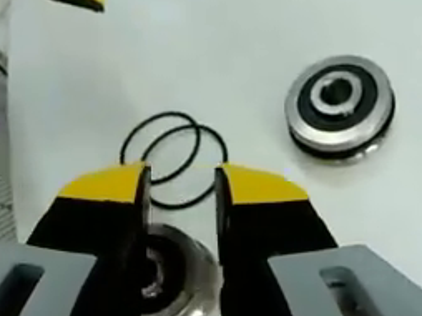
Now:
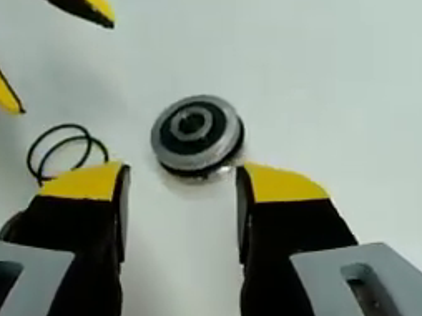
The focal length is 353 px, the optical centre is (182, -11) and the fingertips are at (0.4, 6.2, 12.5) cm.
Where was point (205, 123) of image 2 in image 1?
[353, 92]
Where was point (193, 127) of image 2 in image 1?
[337, 97]
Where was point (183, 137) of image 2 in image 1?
[327, 109]
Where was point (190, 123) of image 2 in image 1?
[332, 93]
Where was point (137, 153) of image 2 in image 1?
[261, 135]
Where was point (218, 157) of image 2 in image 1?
[370, 133]
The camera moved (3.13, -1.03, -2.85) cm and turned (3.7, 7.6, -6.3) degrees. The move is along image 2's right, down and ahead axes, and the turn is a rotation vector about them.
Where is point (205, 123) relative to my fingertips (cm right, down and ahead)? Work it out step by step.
In image 1: (353, 92)
Lens distortion: too large to triangulate
Estimated depth ≈ 14.8 cm
Right of the camera ≈ 1.0 cm
Down from the camera ≈ 6.0 cm
Offset = (right, down, depth) − fingertips = (1.0, 6.0, 14.8) − (0.4, 6.2, 12.5) = (0.6, -0.2, 2.3) cm
Would closing now pinch that exact spot? no
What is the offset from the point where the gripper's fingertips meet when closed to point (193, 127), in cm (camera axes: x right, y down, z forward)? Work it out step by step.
In image 1: (337, 97)
Lens distortion: too large to triangulate
Estimated depth ≈ 15.2 cm
Right of the camera ≈ 0.5 cm
Down from the camera ≈ 6.3 cm
Offset = (right, down, depth) − fingertips = (0.5, 6.3, 15.2) − (0.4, 6.2, 12.5) = (0.1, 0.1, 2.7) cm
Would closing now pinch that exact spot? no
